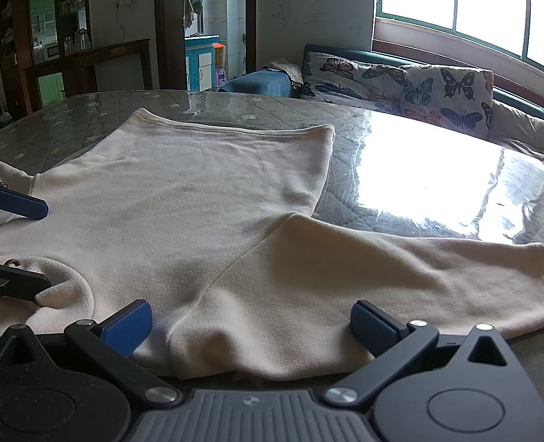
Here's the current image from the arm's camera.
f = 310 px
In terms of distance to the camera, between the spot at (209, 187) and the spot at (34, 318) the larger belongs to the spot at (209, 187).
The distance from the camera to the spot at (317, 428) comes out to 4 centimeters.
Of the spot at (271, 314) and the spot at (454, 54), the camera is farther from the spot at (454, 54).
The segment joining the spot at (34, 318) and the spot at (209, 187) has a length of 18 centimeters.
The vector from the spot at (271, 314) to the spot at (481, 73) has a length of 190 centimeters.
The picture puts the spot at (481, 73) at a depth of 131 centimeters.
